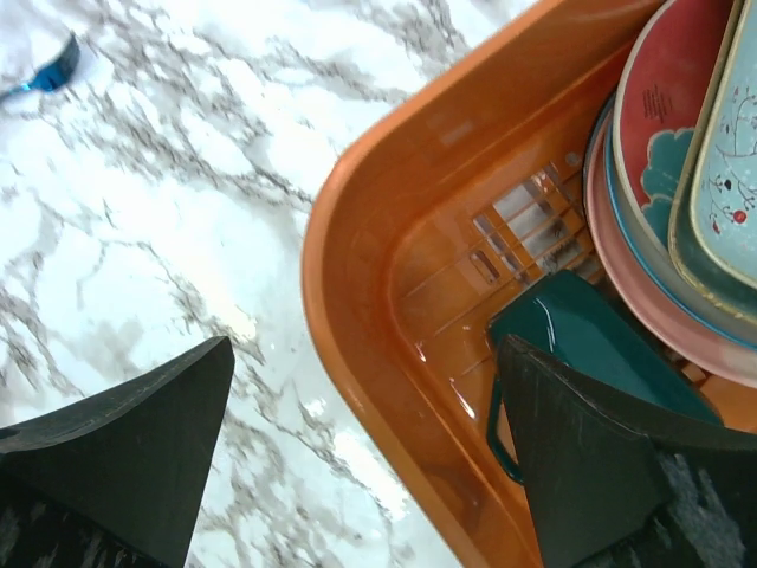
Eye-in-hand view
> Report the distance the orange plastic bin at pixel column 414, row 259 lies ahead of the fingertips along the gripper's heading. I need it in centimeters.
13.8
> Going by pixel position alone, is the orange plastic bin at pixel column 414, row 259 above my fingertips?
Yes
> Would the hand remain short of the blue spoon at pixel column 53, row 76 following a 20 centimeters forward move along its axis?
Yes
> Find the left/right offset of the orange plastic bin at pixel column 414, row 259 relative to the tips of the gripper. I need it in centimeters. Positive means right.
3.0
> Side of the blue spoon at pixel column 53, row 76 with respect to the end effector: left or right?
left
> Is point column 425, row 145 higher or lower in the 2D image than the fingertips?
Higher
